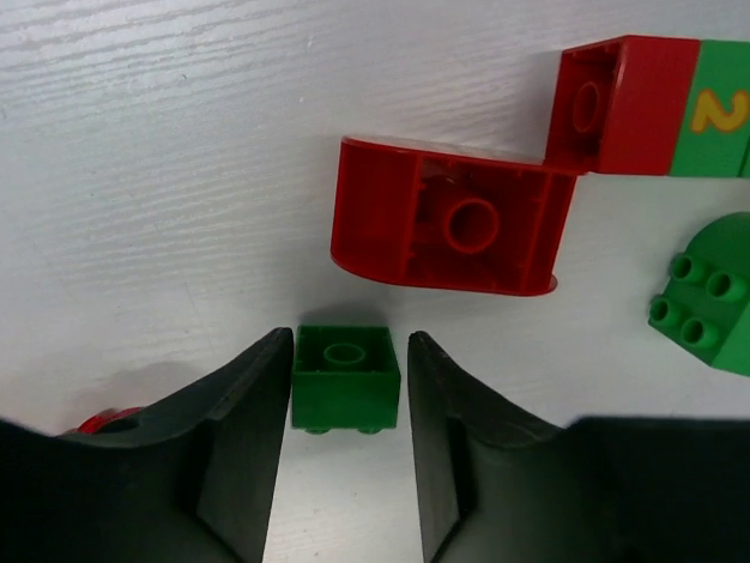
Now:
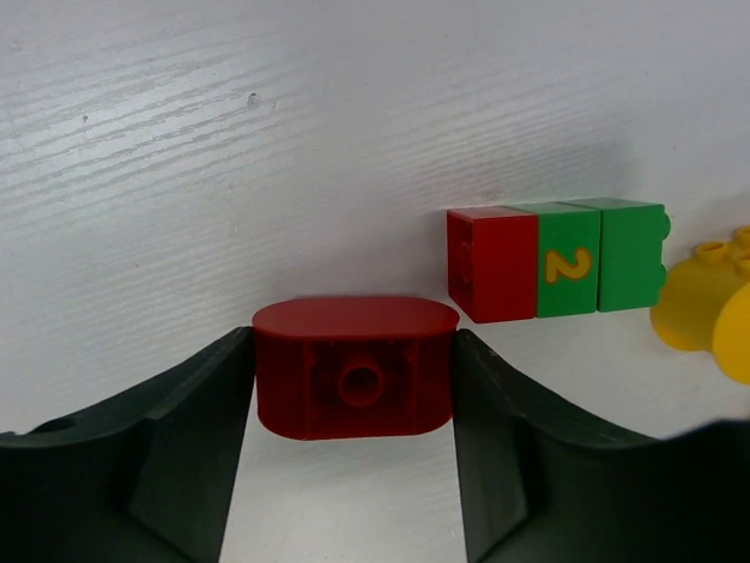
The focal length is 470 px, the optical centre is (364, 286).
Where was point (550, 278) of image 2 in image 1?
[696, 126]
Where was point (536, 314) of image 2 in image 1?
[668, 171]
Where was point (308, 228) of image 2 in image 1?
[397, 53]
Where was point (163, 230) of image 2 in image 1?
[223, 33]
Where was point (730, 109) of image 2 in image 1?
out of view
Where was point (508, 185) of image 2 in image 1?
[639, 28]
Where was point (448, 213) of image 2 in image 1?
[565, 53]
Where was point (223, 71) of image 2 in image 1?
out of view
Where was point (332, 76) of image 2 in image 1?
out of view
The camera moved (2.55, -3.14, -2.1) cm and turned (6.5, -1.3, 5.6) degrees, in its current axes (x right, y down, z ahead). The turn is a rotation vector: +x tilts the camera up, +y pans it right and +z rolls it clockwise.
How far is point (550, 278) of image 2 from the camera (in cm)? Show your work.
Match in image 1: (696, 126)
Lens distortion: small
With the camera's turn undone = (696, 126) rotated by (-6.5, 1.3, -5.6) degrees = (686, 150)
Shift in x = 686 - 550 = 136 px
Pixels from centre = 686 - 364 = 322 px
Depth = (focal length * move right - pixels from centre * move ahead) / shift = (470 * 2.55 - 322 * (-2.1)) / 136 = (1198.5 - (-676.2)) / 136 = 1874.7 / 136 = 13.8 cm
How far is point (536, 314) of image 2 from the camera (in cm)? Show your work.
Match in image 1: (668, 171)
Lens distortion: small
With the camera's turn undone = (668, 171) rotated by (-6.5, 1.3, -5.6) degrees = (666, 196)
Shift in x = 666 - 536 = 130 px
Pixels from centre = 666 - 364 = 302 px
Depth = (focal length * move right - pixels from centre * move ahead) / shift = (470 * 2.55 - 302 * (-2.1)) / 130 = (1198.5 - (-634.2)) / 130 = 1832.7 / 130 = 14.1 cm
